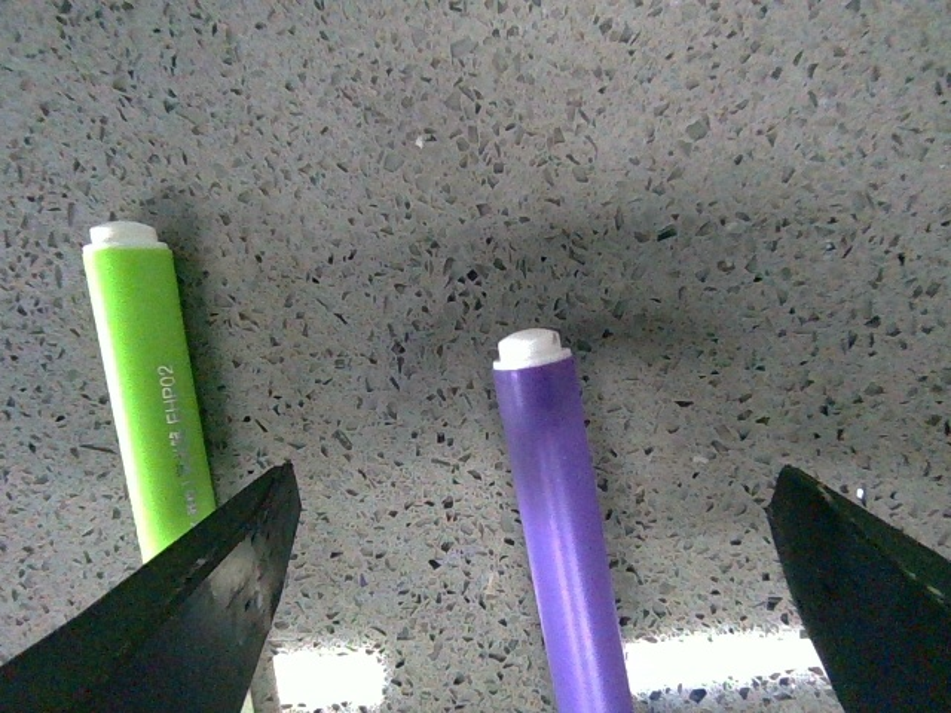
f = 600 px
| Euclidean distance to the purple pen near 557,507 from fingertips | 0.5 inches |
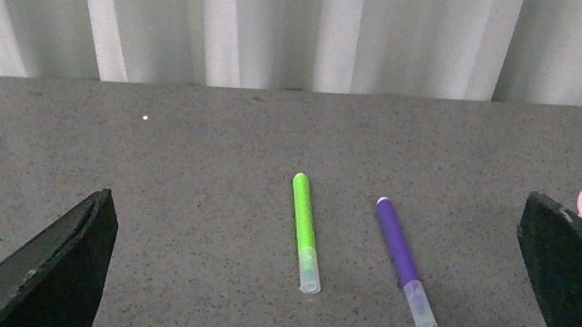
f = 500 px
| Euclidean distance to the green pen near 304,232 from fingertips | 14.0 inches |
